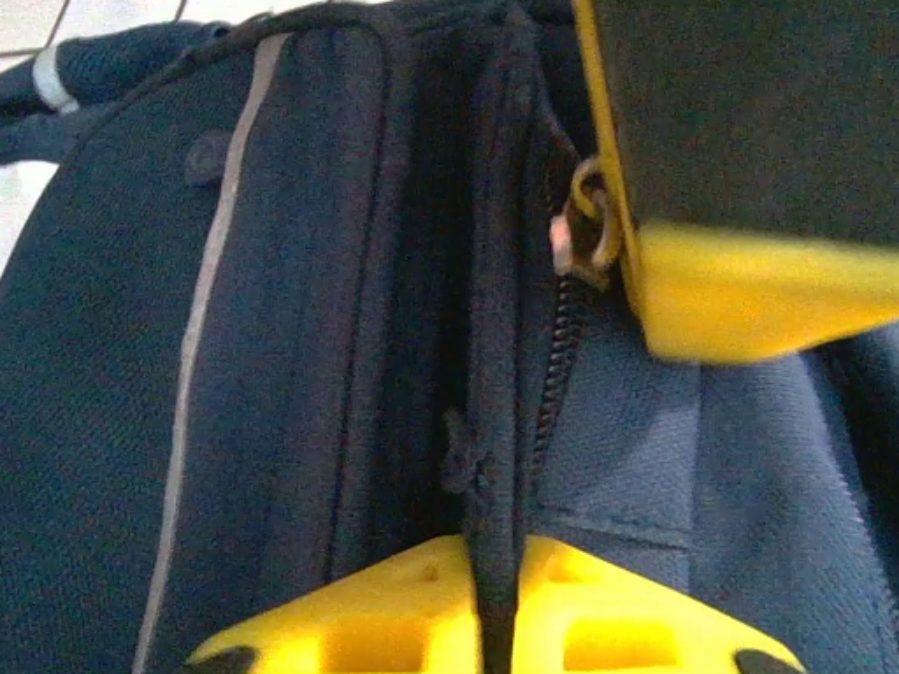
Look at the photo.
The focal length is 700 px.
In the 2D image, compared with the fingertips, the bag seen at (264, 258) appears higher.
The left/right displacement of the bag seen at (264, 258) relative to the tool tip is 4.3 cm to the left.
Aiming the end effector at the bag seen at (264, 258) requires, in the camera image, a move up.
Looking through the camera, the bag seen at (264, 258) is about 13.7 cm away.
